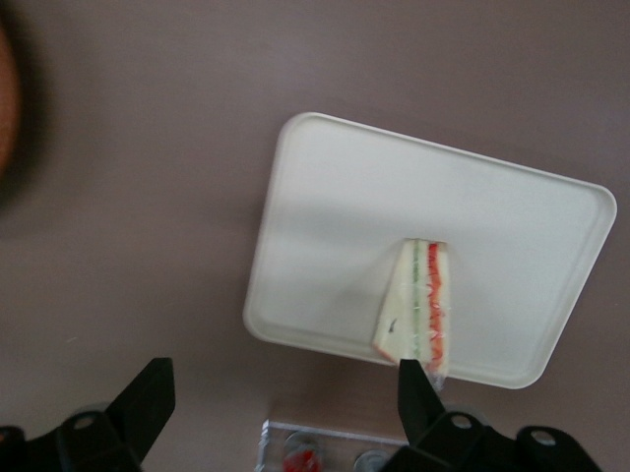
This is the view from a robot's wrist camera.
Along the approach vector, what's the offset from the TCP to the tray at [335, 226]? 0.268 m
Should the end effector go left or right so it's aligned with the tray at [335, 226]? right
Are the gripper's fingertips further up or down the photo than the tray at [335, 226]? down
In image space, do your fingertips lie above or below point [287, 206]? below
